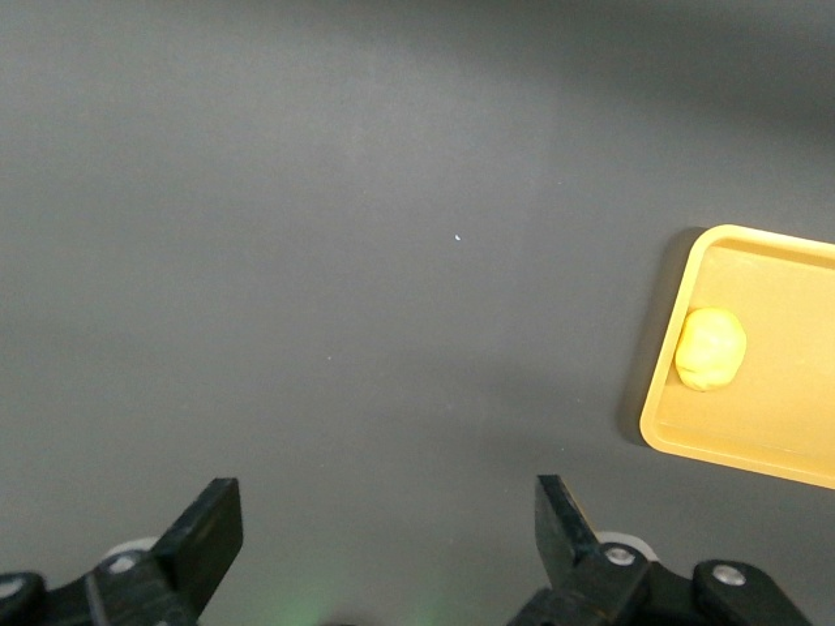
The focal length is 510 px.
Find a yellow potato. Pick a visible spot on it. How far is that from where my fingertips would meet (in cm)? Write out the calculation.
Where the fingertips would meet: pixel (389, 509), depth ≈ 16.4 cm
Yellow potato: pixel (711, 344), depth ≈ 53.4 cm
Forward = object depth - fingertip depth = 53.4 - 16.4 = 37.0 cm
Right of the fingertips ≈ 31.9 cm
Down from the fingertips ≈ -3.4 cm
Distance = √(forward² + right² + down²) = √(37.0² + 31.9² + (-3.4)²) = 49.0 cm
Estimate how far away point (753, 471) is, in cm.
57.2
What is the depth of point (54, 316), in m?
0.650
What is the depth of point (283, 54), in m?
0.566
